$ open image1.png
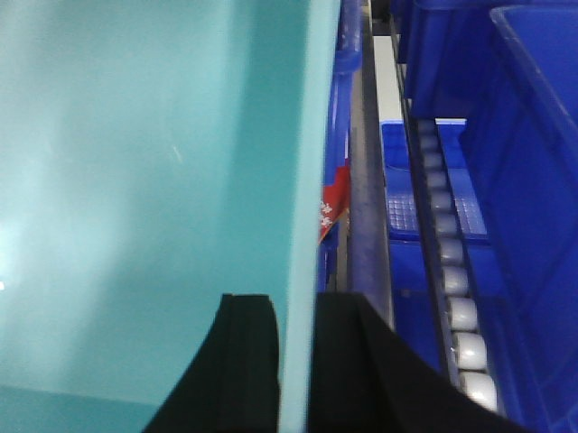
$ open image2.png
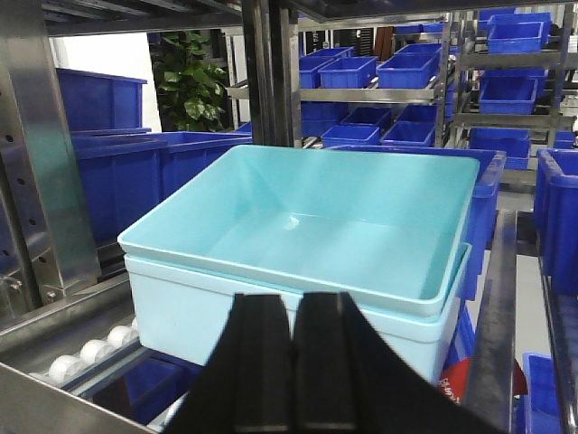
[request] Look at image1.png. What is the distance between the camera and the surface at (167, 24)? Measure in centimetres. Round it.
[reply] approx. 22 cm
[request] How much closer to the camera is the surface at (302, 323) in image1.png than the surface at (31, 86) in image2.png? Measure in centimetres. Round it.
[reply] 35 cm
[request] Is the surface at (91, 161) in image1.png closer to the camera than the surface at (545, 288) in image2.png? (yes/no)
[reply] yes
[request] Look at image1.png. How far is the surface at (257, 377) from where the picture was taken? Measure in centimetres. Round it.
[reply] approx. 8 cm
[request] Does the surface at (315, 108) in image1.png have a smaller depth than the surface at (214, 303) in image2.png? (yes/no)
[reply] yes
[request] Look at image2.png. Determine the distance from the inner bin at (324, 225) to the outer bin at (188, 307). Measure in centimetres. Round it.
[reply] approx. 22 cm
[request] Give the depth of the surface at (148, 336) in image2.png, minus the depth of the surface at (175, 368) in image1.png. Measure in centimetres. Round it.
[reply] 24 cm
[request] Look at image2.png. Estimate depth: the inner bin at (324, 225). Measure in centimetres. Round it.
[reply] approx. 57 cm
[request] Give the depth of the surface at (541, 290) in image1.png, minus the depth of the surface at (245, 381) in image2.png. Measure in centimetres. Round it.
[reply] 28 cm
